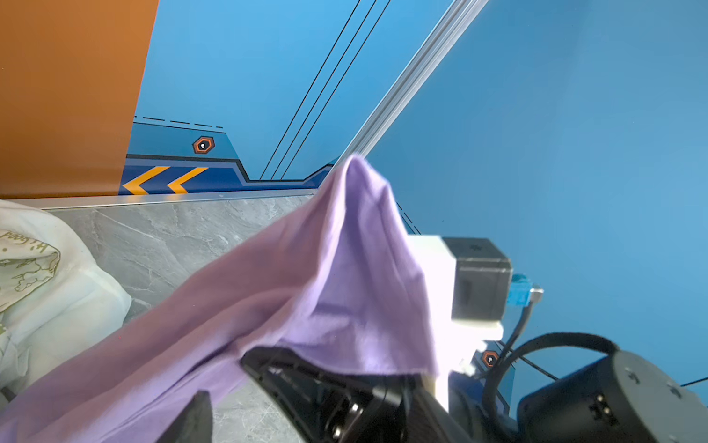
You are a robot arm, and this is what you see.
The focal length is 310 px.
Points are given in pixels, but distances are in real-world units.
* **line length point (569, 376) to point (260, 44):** 55.8 centimeters
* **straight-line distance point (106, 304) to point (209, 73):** 36.3 centimeters
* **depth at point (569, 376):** 17.8 centimeters
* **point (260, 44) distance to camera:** 51.6 centimeters
